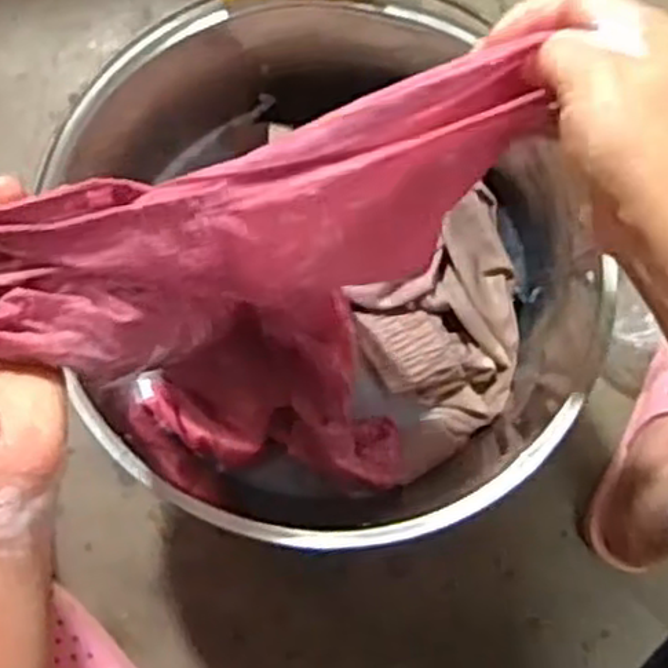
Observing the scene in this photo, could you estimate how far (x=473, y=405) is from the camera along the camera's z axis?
0.621 meters

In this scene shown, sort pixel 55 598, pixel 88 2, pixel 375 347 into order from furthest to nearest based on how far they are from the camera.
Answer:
1. pixel 88 2
2. pixel 55 598
3. pixel 375 347

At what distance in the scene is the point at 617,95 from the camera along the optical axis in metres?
0.350

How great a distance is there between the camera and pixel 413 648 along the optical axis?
778 millimetres

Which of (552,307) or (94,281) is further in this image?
(552,307)

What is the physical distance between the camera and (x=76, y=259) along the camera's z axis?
0.366 meters

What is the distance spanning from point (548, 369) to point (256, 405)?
0.199 meters

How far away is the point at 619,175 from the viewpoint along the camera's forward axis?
34.9cm

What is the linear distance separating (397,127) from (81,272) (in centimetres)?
14.1

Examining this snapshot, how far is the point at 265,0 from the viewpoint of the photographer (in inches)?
21.82

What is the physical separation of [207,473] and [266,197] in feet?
0.956

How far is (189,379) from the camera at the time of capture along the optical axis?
0.603 m

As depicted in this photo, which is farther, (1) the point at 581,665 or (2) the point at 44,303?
(1) the point at 581,665

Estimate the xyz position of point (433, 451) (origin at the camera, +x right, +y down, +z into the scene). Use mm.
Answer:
(69, 82, 634)

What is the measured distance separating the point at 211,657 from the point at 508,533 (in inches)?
11.04

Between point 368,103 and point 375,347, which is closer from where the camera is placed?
point 368,103

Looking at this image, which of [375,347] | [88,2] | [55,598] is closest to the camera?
[375,347]

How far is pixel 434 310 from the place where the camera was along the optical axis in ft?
2.001

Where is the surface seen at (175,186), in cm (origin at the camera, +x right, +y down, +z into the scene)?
(-6.3, -5.8, 37.1)

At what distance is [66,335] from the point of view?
1.210ft

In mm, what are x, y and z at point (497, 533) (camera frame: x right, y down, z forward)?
(145, 177, 799)

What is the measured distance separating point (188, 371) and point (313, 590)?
282 millimetres
